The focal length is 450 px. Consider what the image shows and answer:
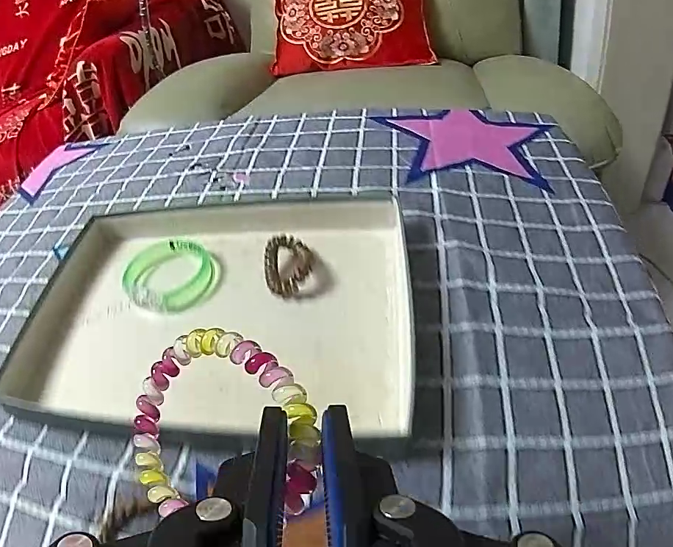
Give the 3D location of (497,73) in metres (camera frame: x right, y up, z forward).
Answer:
(0.367, 0.451, 0.903)

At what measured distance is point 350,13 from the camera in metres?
0.98

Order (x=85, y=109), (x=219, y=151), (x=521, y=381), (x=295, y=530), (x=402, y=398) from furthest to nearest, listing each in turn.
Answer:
(x=85, y=109) → (x=219, y=151) → (x=521, y=381) → (x=402, y=398) → (x=295, y=530)

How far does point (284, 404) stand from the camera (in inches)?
5.10

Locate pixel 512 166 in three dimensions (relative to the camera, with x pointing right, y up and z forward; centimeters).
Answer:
(19.5, 12.0, 46.4)

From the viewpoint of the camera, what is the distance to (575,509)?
207 millimetres

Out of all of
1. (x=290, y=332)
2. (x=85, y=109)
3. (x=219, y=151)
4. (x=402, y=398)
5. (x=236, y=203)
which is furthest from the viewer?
(x=85, y=109)

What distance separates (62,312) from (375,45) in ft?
3.04

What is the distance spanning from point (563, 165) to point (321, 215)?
0.961 ft

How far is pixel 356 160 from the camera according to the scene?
48.2 cm

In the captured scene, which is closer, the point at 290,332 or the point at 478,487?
the point at 478,487

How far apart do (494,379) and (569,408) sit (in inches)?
2.16

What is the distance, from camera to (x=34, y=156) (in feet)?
3.42

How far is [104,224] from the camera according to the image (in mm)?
399

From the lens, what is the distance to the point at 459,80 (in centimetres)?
89.1

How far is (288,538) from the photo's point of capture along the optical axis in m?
0.21

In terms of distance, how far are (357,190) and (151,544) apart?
0.40 meters

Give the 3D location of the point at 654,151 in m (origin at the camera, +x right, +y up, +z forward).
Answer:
(1.007, 0.400, 1.129)

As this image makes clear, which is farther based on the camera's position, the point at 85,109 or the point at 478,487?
the point at 85,109

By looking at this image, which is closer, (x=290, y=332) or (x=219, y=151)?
(x=290, y=332)

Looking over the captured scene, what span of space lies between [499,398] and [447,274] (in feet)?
0.37

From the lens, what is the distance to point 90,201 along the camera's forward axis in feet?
1.58

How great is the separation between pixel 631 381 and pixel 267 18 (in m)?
1.24
